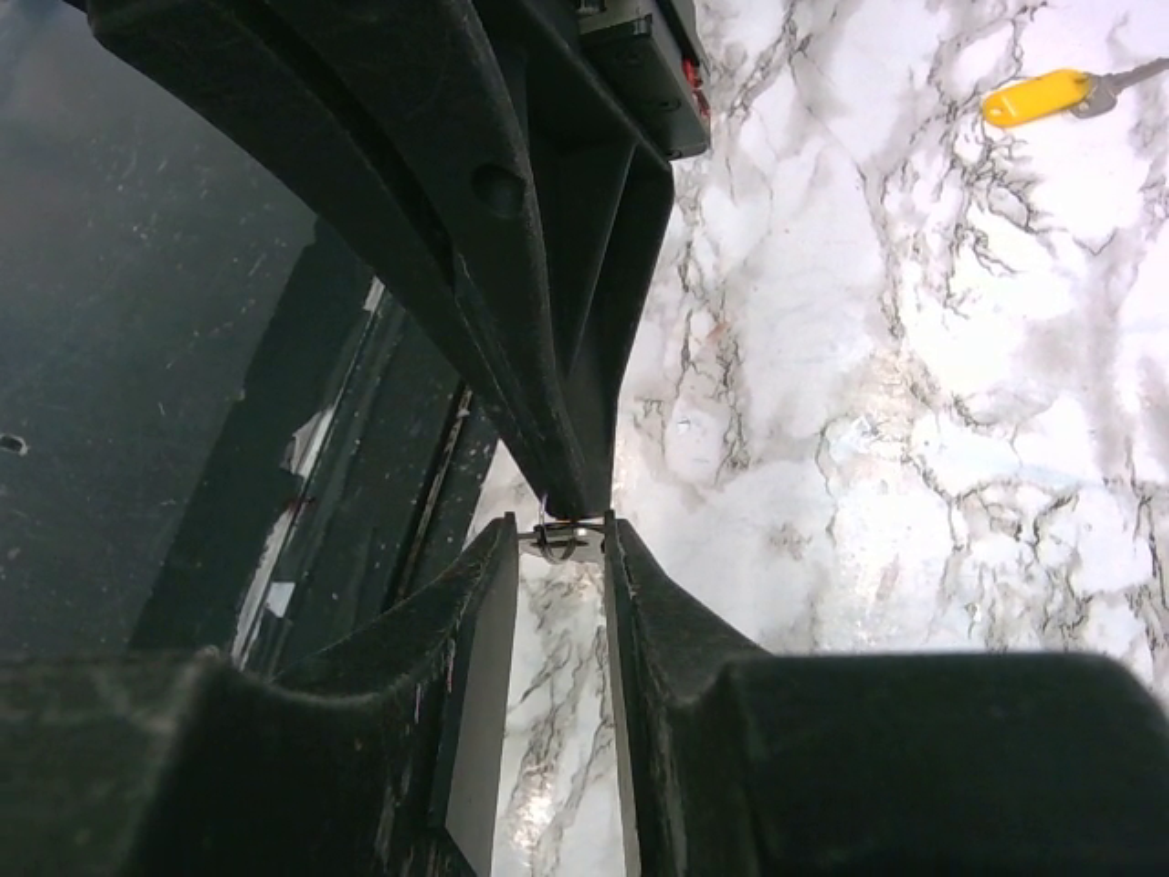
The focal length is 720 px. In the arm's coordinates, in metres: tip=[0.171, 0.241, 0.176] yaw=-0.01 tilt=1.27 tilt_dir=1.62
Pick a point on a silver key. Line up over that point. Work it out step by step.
Silver key: pixel (1105, 86)
Going straight down, the gripper lands at: (568, 547)
Error right in the picture ≈ 0.237 m
Error up in the picture ≈ 0.254 m
Picture right, in the arm's axes = (cos(yaw), sin(yaw)) = (cos(-0.01), sin(-0.01)) = (1.000, -0.010)
Picture up, in the arm's axes = (-sin(yaw), cos(yaw)) = (0.010, 1.000)
Move = error right × picture right + error up × picture up = 0.237 × (1.000, -0.010) + 0.254 × (0.010, 1.000) = (0.240, 0.252) m
Target = tip + move = (0.171, 0.241) + (0.240, 0.252) = (0.411, 0.493) m
Distance to move = √(0.240² + 0.252²) = 0.348 m
Already lined up (within 0.02 m)? 0.348 ≥ 0.02, so no
